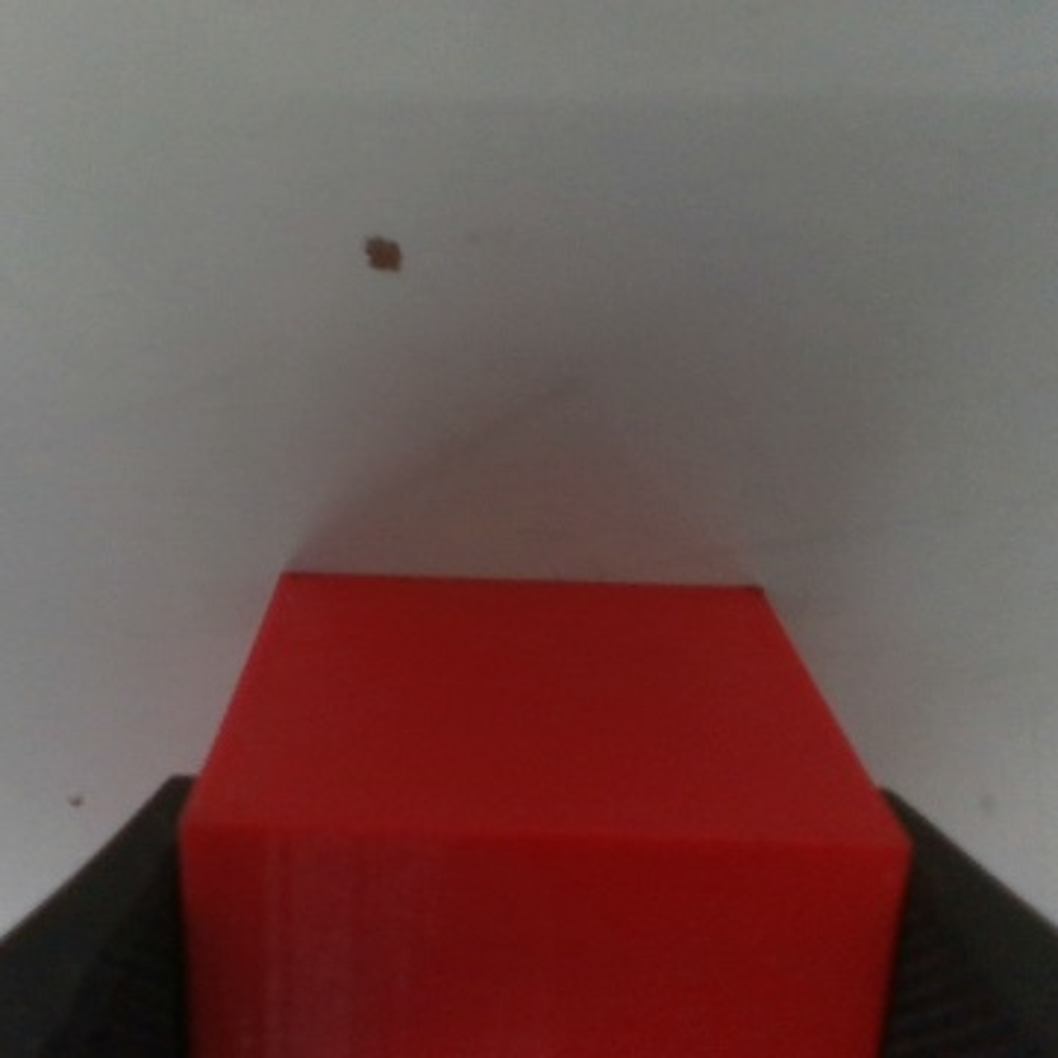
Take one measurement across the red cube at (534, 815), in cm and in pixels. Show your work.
Real size: about 5.0 cm
Edge pixels: (186, 815), (889, 815)
Size in the image = 889 - 186 = 703 px
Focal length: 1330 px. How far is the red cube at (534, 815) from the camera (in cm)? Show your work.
Distance = focal length * real size / size in the image = 1330 * 5.0 / 703 = 9.5 cm
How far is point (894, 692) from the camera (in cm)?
13.8
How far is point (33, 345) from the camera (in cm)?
12.8
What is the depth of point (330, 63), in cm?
12.0
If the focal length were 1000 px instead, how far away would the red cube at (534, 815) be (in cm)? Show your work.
Distance = focal length * real size / size in the image = 1000 * 5.0 / 703 = 7.1 cm
